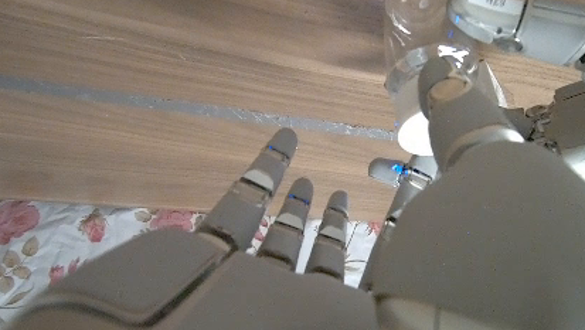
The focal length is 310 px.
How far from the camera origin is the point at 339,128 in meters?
0.368

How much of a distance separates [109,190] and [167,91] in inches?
9.58

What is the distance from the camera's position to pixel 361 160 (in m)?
0.424

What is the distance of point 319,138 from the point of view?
386 mm

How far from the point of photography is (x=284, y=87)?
0.322 meters

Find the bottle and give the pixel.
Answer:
(417,14)

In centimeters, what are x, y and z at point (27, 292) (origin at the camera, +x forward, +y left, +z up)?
(49.5, 35.2, -16.5)

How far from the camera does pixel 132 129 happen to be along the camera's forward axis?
0.388 m

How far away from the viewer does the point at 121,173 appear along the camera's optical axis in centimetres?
47.0

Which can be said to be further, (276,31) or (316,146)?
(316,146)

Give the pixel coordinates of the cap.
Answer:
[408,135]

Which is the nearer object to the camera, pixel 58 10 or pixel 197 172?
pixel 58 10

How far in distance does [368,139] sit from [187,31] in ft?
0.696

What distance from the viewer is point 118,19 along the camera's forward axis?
0.277 metres

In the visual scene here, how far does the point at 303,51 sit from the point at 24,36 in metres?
0.211

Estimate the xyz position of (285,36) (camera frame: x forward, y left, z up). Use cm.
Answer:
(27.6, 0.2, 9.6)

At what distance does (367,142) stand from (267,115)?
0.125m

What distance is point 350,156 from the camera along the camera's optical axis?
1.366ft

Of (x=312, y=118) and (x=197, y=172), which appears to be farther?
(x=197, y=172)
